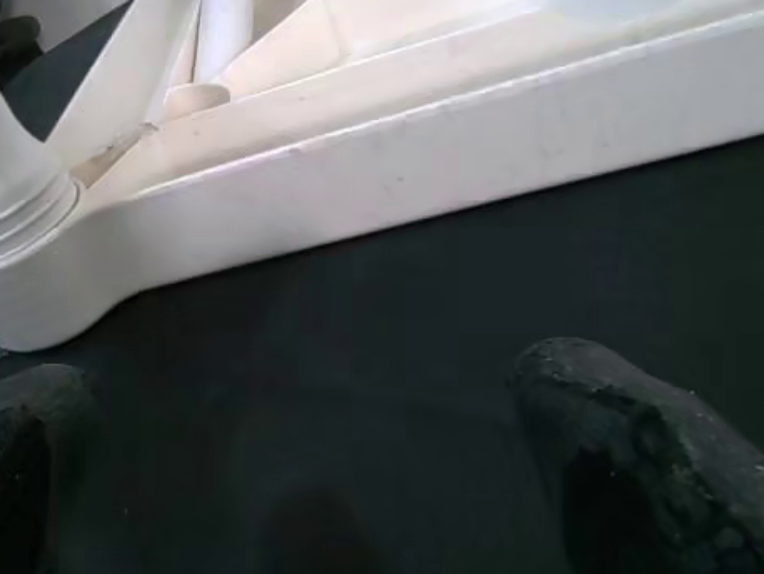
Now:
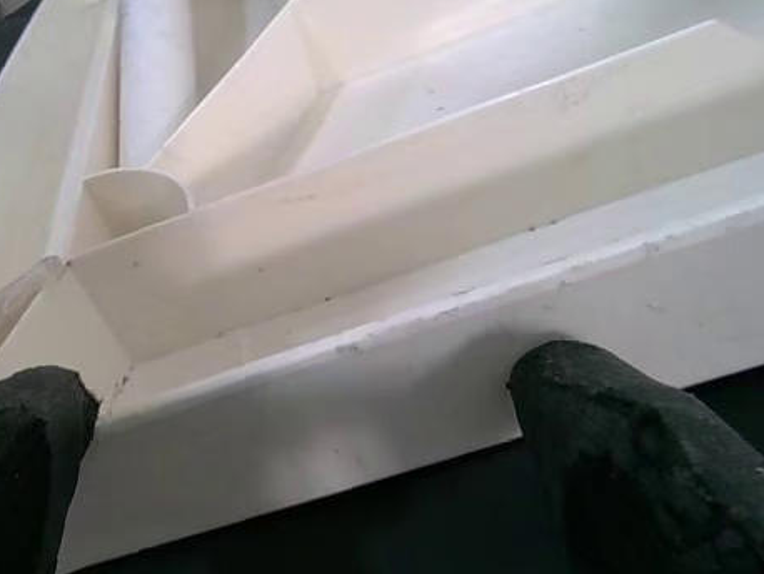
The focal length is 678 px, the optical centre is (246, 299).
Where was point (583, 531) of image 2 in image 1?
on the gripper
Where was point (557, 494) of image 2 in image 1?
on the gripper
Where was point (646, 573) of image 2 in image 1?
on the gripper
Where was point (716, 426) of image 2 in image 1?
on the gripper
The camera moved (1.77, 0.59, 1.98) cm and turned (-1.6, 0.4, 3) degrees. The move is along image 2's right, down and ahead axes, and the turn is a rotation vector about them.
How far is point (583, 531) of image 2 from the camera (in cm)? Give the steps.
In image 1: it moves with the camera, so can't triangulate
Depth by eye ≈ 7.8 cm
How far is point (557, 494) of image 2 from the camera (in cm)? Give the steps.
In image 1: it moves with the camera, so can't triangulate
Depth by eye ≈ 8.3 cm
